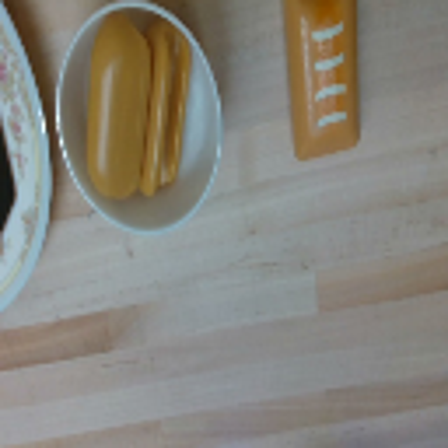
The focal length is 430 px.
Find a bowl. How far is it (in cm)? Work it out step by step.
Location: (173, 208)
Edges: (57, 119), (222, 119)
Size in pixels = 222 - 57 = 165 px
True size ~ 11.7 cm
Distance = focal length * true size / size in pixels = 430 * 11.7 / 165 = 30.5 cm
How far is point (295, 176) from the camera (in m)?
0.36
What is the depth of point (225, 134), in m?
0.35
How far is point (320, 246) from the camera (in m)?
0.39
